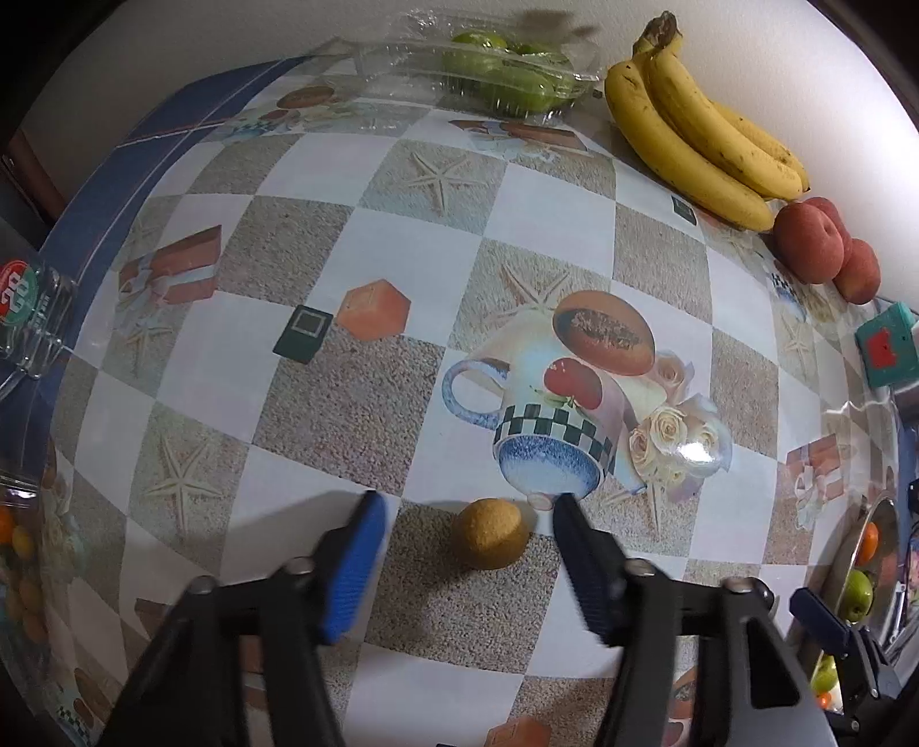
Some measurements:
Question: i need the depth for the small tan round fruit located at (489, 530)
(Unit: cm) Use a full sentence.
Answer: The camera sees the small tan round fruit located at (489, 530) at a depth of 10.5 cm.

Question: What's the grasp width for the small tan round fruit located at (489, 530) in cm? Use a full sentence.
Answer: To fit around the small tan round fruit located at (489, 530), the fingers should spread 2.5 cm.

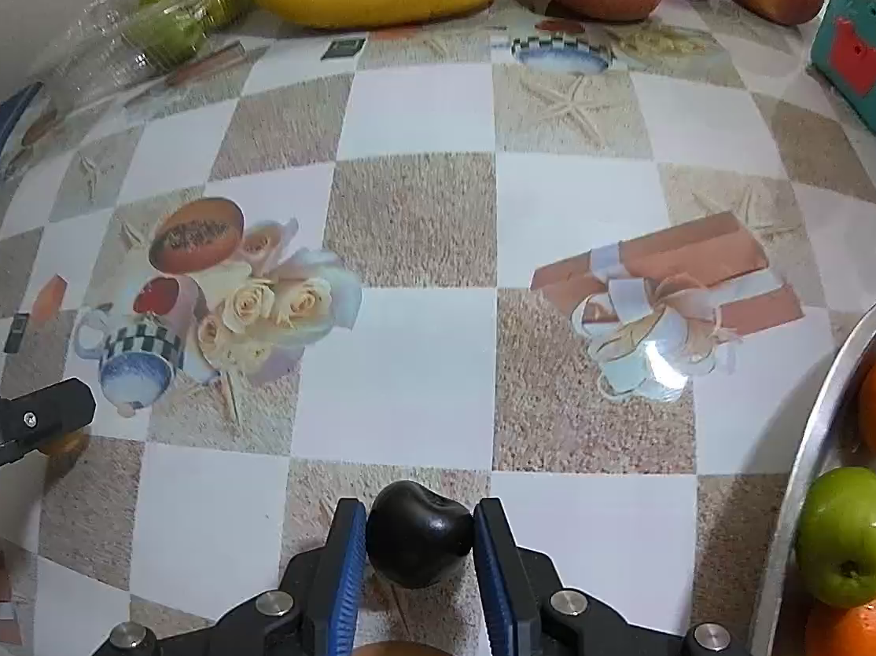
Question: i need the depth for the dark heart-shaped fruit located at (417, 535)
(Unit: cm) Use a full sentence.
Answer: The camera sees the dark heart-shaped fruit located at (417, 535) at a depth of 11.4 cm.

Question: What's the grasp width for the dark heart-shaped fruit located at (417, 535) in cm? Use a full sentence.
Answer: To fit around the dark heart-shaped fruit located at (417, 535), the fingers should spread 2.7 cm.

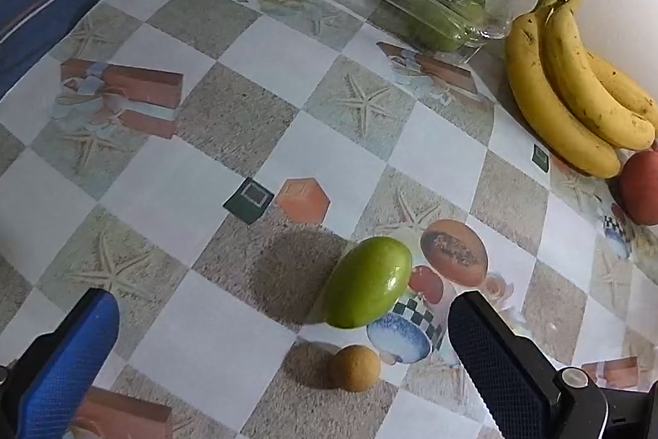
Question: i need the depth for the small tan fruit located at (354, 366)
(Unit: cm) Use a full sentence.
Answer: The camera sees the small tan fruit located at (354, 366) at a depth of 17.3 cm.

